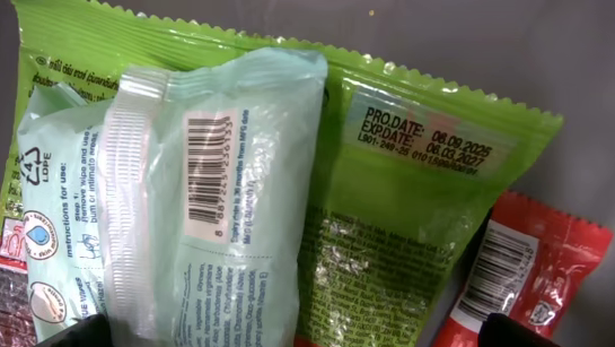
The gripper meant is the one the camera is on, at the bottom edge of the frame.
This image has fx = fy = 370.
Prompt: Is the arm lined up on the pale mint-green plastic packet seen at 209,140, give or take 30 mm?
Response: no

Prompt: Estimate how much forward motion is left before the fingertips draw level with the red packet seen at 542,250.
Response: approximately 17 mm

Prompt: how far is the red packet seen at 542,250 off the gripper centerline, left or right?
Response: 71 mm right

